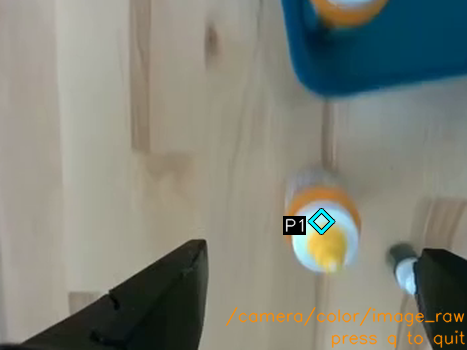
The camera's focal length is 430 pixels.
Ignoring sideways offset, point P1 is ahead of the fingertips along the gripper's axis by 0.060 m.
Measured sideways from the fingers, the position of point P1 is 0.007 m right.
